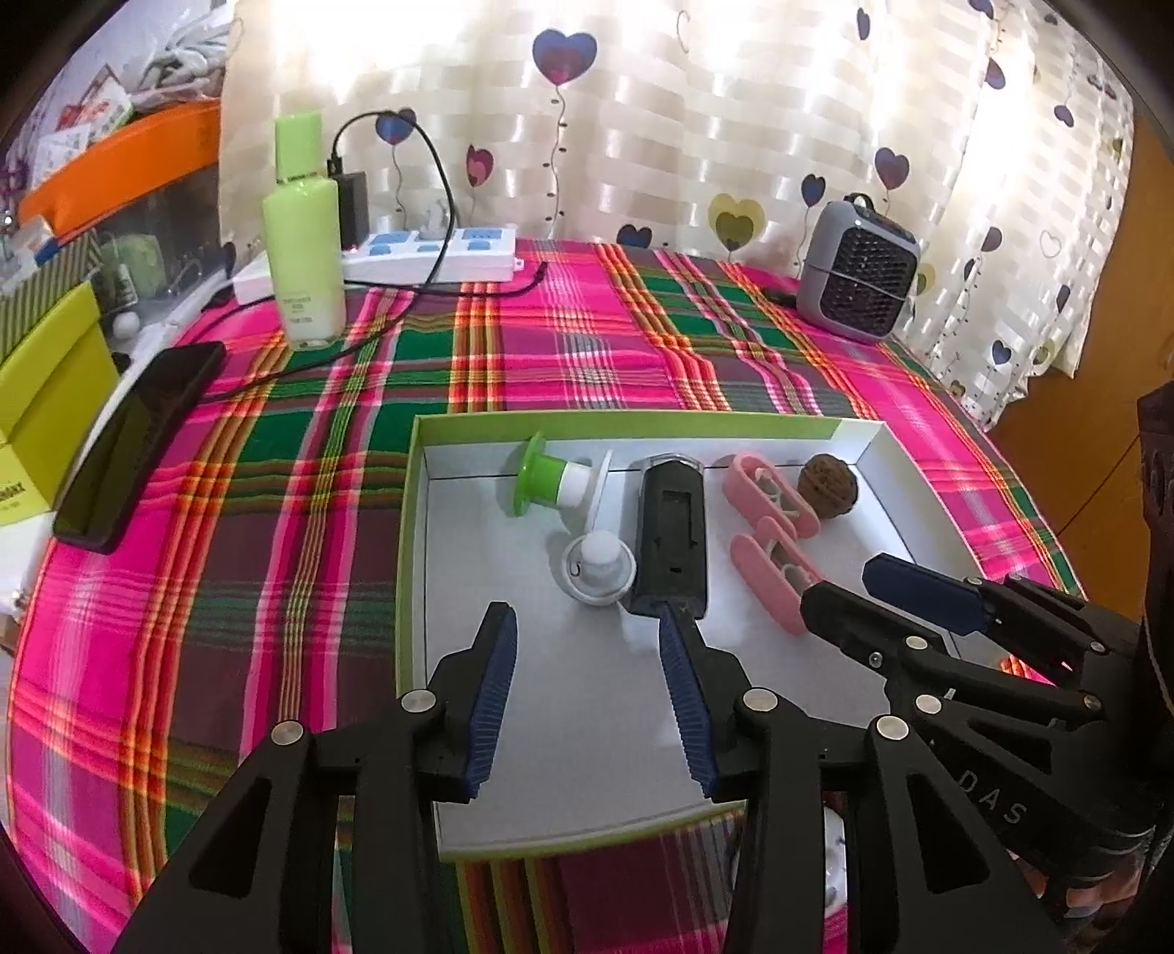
Of the right or left border of the picture, which does the pink clip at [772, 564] sit away from?
Left.
Scanning the photo from its right edge to its left, does the centre come after or before the pink clip?
After.
